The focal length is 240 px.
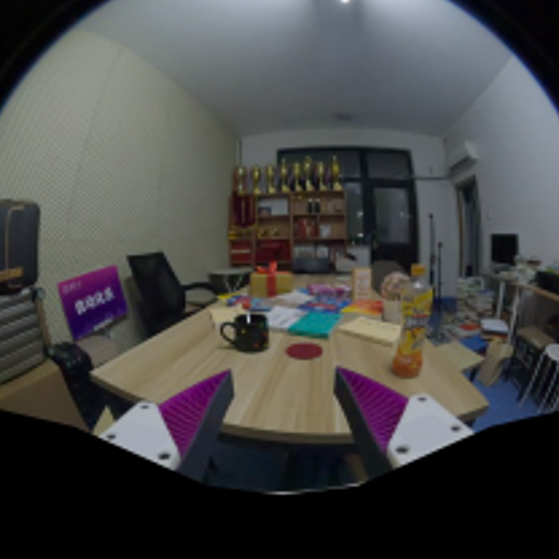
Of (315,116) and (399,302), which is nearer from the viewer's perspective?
(399,302)

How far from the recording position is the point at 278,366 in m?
0.490

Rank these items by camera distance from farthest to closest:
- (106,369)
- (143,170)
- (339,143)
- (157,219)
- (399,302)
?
(339,143) > (157,219) > (143,170) > (399,302) > (106,369)

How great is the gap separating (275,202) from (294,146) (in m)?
1.102

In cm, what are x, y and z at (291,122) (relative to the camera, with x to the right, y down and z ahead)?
(18.4, -250.1, 313.0)

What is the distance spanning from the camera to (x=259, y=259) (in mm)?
3633

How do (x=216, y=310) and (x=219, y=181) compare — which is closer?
(x=216, y=310)

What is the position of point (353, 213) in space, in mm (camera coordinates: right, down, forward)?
(1190, -1066, 3572)

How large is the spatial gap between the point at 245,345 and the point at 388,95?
10.906ft

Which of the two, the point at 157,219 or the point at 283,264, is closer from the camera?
the point at 157,219

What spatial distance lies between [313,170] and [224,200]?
1.450m

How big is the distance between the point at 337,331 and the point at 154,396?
0.538m

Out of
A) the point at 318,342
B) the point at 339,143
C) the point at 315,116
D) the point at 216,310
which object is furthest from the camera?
the point at 339,143

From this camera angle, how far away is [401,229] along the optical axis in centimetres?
345.8

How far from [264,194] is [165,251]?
73.44 inches

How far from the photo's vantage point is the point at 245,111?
271.4 cm

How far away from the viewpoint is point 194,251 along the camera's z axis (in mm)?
2753

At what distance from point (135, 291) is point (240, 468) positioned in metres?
1.658

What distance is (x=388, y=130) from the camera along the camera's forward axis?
3.125 meters

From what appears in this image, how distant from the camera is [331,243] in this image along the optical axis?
3.457 meters

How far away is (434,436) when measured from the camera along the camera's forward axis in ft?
0.194

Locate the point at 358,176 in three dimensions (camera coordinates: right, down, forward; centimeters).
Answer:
(129.3, -169.8, 343.9)

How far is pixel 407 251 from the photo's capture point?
350.2 cm
